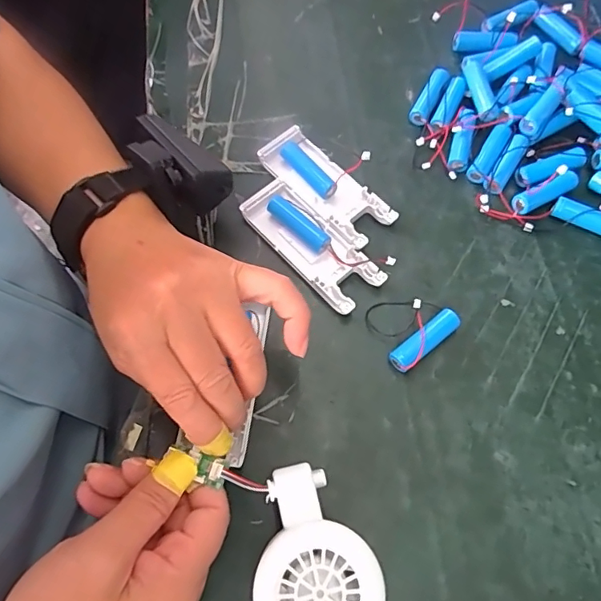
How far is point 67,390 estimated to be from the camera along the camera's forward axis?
11.37 inches

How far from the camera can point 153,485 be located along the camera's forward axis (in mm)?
237

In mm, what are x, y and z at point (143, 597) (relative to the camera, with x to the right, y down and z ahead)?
(-65, 122, 204)

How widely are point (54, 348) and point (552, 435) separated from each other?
0.294 metres

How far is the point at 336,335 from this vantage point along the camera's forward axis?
1.056 feet

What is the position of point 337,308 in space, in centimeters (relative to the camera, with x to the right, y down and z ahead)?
(2.4, 0.5, 31.7)

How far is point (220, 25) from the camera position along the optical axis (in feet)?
1.372

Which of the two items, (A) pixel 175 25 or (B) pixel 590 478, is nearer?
(B) pixel 590 478

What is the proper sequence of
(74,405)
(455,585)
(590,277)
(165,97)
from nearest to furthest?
(455,585), (74,405), (590,277), (165,97)

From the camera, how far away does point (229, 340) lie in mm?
246

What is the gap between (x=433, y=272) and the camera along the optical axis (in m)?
0.337

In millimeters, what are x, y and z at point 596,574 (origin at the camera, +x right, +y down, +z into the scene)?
(160, 148, 268)

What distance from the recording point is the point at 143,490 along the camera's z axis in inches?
9.17

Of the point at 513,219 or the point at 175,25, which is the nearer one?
the point at 513,219

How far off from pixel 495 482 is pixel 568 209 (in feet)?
0.629

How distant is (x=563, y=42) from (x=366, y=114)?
17.5cm

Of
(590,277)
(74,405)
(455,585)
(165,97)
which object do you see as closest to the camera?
(455,585)

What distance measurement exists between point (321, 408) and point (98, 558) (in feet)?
0.471

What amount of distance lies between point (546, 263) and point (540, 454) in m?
0.127

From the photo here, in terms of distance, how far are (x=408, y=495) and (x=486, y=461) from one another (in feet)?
0.166

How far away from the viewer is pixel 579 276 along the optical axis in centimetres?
33.4

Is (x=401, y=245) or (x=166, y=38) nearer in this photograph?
(x=401, y=245)

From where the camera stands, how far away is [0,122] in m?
0.299
